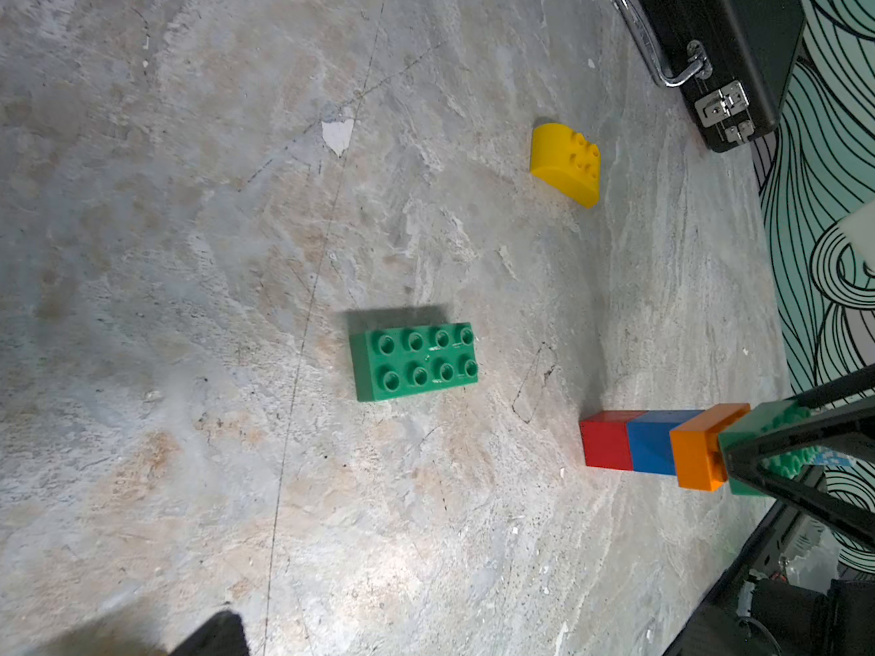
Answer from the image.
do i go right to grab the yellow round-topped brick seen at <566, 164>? Yep
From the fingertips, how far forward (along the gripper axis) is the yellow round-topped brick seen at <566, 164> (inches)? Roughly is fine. About 11in, forward only.
